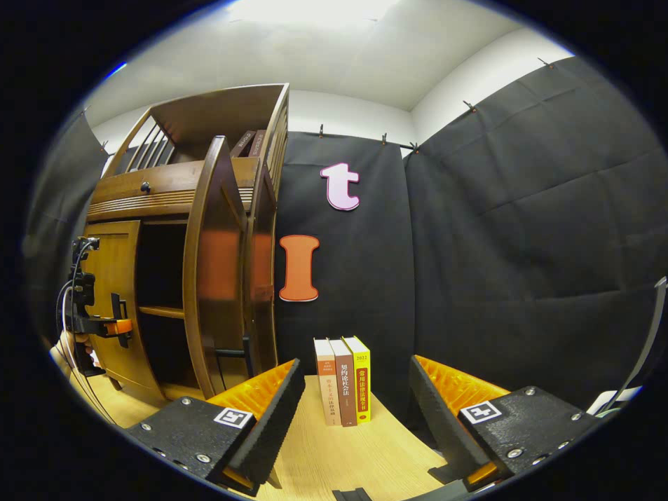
### Not the pixel distance, the real one: how far is the spot at (371, 265) from the spot at (432, 237) (metres)? Roughly is fine.
roughly 0.34 m

### Less than 2 m from the camera: is that where the spot at (339, 265) is? Write 1 for yes and 0 for no.
1

### What's the range from the camera to the spot at (251, 310) (metres)? Roughly is fine.
roughly 0.43 m

### Give the 3D distance separating the spot at (252, 109) and the spot at (206, 320). (in metres) Roughly is fine.
roughly 0.88 m

### Which has the larger depth value, the spot at (338, 396) or the spot at (206, 320)?
the spot at (338, 396)

### Check whether the spot at (432, 237) lies at a greater depth than the spot at (252, 109). Write 1 for yes and 0 for no.
1

### Distance of the spot at (371, 265) from the lens (metres)? Roughly is fine.
roughly 1.04 m

